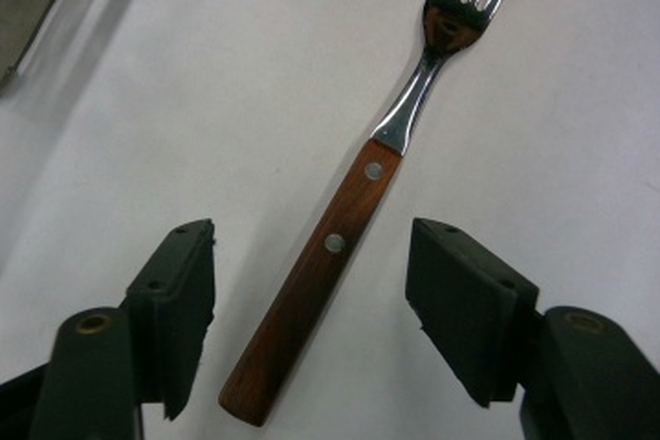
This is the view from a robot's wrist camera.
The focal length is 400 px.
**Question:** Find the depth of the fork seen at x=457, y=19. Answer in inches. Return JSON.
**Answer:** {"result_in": 5.5}

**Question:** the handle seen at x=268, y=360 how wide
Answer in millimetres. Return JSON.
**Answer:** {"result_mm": 15}

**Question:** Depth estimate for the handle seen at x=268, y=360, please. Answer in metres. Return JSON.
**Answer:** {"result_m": 0.123}

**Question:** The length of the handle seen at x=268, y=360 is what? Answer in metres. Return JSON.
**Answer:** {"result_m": 0.097}

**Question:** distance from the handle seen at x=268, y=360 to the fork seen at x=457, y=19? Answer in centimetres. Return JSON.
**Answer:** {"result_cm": 13.3}

